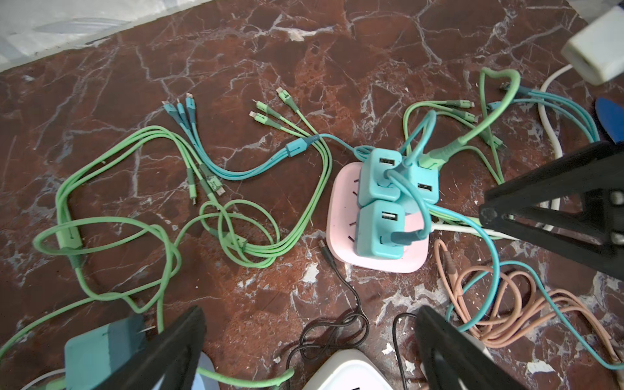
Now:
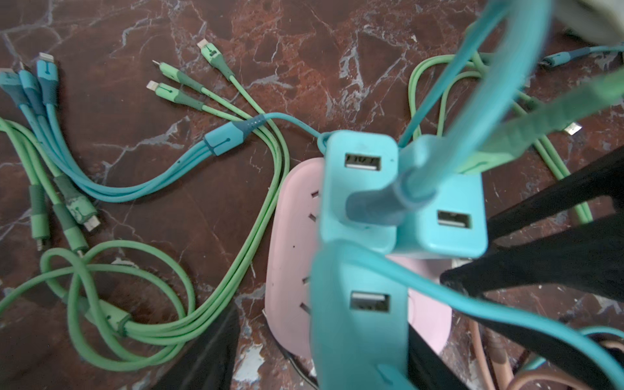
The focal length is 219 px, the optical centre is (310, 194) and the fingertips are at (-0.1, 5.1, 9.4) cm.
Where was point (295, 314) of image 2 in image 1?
[345, 241]
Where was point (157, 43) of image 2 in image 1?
[251, 88]
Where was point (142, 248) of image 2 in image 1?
[253, 205]
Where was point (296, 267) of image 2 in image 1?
[346, 218]
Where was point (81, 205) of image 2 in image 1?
[215, 180]
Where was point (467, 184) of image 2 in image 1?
[432, 174]
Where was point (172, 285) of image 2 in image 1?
[266, 228]
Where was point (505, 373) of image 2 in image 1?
[455, 277]
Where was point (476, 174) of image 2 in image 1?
[435, 169]
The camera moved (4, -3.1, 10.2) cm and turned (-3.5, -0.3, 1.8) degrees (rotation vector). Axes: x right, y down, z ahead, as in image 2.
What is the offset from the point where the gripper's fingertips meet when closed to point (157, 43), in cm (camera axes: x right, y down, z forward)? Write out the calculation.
Match in image 1: (251, 88)
Lens distortion: small
Corrected for the turn = (251, 88) rotated by (3.5, 0.3, -1.8) degrees = (247, 73)
Shift in x = 247 − 157 = 90 px
Pixels from centre = 247 − 310 = -63 px
Depth = (focal length × move right − pixels from centre × move ahead) / shift = (219 × 4 − (-63) × 10.2) / 90 = (876 − (-642.6)) / 90 = 1518.6 / 90 = 16.9 cm
Right of the camera ≈ -11.8 cm
Down from the camera ≈ -10.9 cm
Offset = (right, down, depth) − fingertips = (-11.8, -10.9, 16.9) − (-0.1, 5.1, 9.4) = (-11.7, -16.0, 7.5) cm
Between the fingers? no
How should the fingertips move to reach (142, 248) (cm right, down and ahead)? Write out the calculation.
Match in image 1: (253, 205)
Lens distortion: small
Corrected for the turn = (253, 205) rotated by (3.5, 0.3, -1.8) degrees = (254, 193)
Shift in x = 254 − 142 = 112 px
Pixels from centre = 254 − 310 = -56 px
Depth = (focal length × move right − pixels from centre × move ahead) / shift = (219 × 4 − (-56) × 10.2) / 112 = (876 − (-571.2)) / 112 = 1447.2 / 112 = 12.9 cm
Right of the camera ≈ -9.9 cm
Down from the camera ≈ 3.0 cm
Offset = (right, down, depth) − fingertips = (-9.9, 3.0, 12.9) − (-0.1, 5.1, 9.4) = (-9.8, -2.1, 3.5) cm
Between the fingers? no
